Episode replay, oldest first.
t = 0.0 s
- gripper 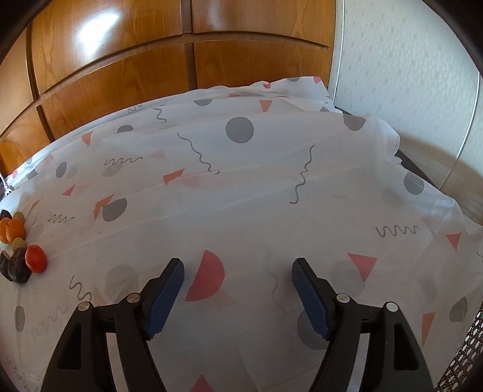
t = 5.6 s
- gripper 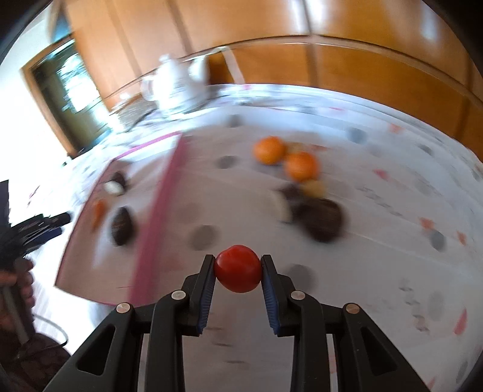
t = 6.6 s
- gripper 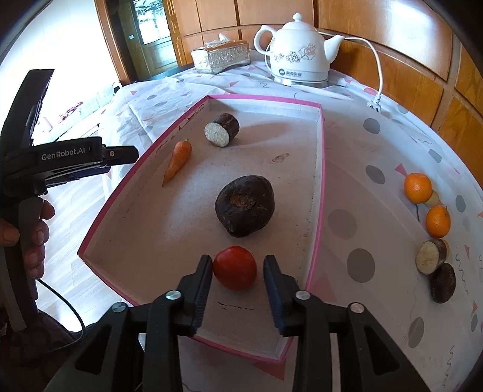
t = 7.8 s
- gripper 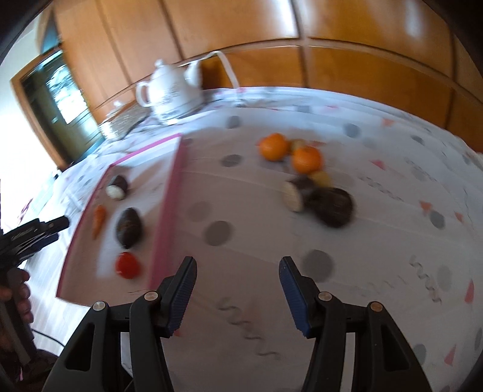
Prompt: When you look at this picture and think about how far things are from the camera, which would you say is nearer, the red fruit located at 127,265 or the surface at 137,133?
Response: The red fruit located at 127,265.

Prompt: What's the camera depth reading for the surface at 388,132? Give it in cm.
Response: 22 centimeters.

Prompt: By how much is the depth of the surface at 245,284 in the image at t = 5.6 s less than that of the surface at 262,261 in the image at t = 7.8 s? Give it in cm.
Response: 6 centimeters.

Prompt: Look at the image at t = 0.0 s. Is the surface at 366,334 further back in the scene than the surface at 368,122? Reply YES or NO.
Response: NO.

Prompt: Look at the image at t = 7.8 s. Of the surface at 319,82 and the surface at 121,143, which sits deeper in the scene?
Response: The surface at 121,143.

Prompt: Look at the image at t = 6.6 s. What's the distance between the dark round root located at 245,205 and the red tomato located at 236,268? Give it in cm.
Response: 5 centimeters.

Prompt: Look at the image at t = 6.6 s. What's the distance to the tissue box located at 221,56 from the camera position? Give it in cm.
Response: 43 centimeters.

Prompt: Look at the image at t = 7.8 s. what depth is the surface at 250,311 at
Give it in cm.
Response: 13 centimeters.

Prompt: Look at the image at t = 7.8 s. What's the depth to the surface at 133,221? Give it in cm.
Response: 19 centimeters.

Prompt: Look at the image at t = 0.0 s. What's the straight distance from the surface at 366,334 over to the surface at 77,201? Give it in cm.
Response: 31 centimeters.

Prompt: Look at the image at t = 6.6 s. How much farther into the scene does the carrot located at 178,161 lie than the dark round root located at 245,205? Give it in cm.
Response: 6 centimeters.

